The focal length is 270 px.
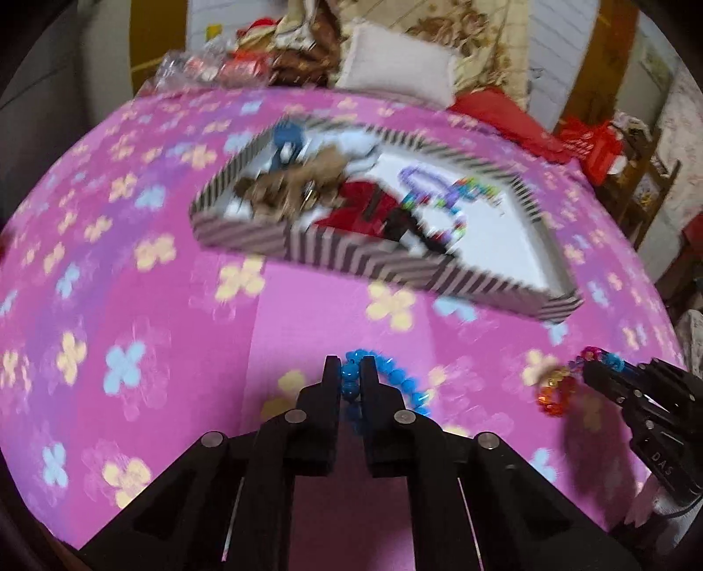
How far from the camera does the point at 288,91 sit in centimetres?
51.1

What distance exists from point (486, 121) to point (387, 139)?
1.797 feet

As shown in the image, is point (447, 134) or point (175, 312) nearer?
point (175, 312)

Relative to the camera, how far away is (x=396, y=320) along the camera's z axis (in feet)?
0.593

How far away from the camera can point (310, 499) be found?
109mm

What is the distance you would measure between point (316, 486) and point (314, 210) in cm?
21.0

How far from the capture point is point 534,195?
1.214ft

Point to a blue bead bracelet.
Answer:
(398, 380)

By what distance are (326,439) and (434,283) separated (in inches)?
5.62

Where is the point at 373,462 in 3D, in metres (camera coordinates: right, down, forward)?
(0.006, 0.046, 0.064)

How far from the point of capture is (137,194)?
0.726 ft

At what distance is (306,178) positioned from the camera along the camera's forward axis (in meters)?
0.192

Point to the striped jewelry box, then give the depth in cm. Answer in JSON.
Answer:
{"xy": [374, 259], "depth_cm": 17.5}

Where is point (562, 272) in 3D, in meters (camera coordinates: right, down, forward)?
(0.207, -0.023, 0.206)

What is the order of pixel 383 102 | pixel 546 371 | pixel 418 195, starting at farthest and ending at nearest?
1. pixel 383 102
2. pixel 418 195
3. pixel 546 371

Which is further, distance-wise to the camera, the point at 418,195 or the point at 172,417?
the point at 418,195

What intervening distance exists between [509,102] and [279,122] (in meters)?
0.857

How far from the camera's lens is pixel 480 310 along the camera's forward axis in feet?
0.647

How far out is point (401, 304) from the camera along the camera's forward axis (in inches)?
7.46
